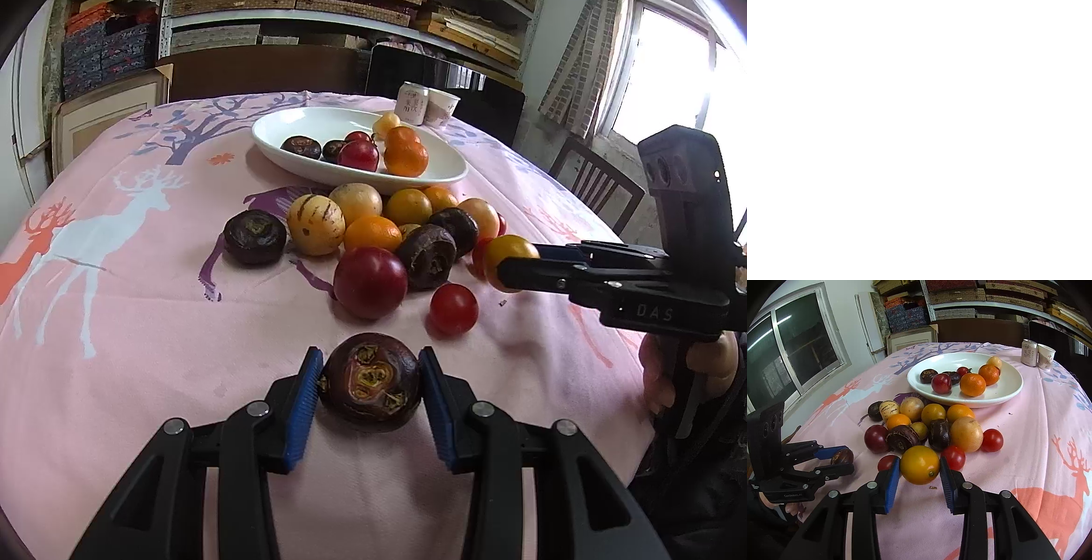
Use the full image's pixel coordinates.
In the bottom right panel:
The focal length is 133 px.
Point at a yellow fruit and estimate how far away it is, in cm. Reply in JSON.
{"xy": [919, 465], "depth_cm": 10.8}
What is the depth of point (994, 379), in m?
0.220
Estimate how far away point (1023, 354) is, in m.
0.298
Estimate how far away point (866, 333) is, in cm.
113.0
